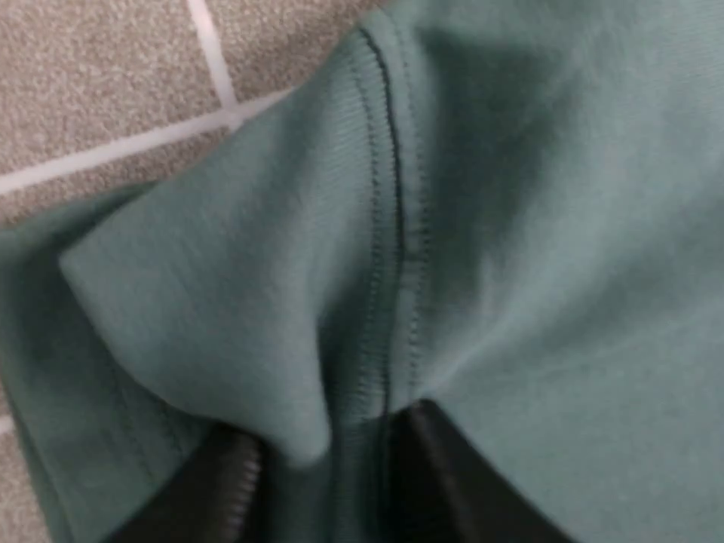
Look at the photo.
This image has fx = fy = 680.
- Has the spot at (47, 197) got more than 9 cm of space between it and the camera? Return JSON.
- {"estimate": true}
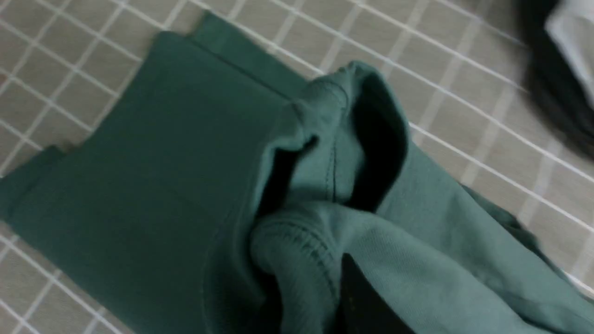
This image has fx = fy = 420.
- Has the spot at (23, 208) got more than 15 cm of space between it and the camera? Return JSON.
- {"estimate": true}
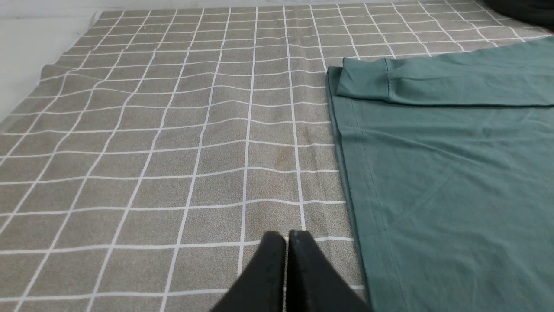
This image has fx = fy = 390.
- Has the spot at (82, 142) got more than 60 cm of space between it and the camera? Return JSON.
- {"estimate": false}
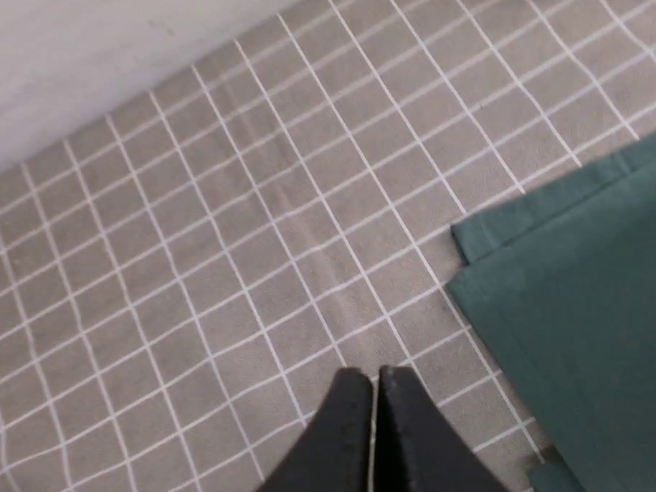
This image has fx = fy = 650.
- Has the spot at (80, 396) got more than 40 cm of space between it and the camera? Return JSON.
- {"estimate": true}
